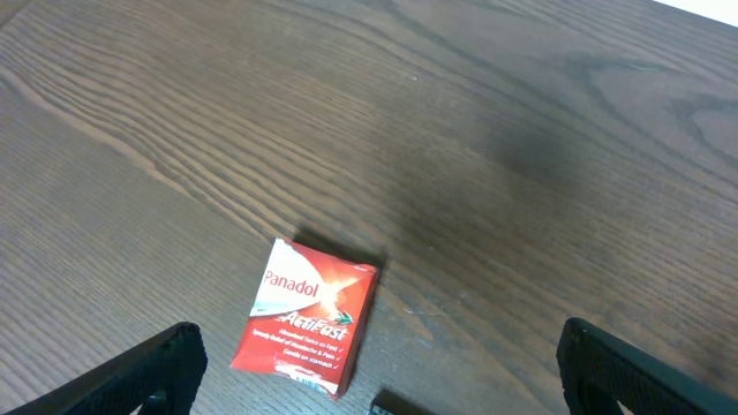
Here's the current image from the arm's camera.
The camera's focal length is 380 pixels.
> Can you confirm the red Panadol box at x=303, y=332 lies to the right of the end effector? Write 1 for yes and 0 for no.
0
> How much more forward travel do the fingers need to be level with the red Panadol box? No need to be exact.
100 mm.
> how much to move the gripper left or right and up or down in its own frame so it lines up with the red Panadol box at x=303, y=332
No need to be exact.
41 mm left / 96 mm down.
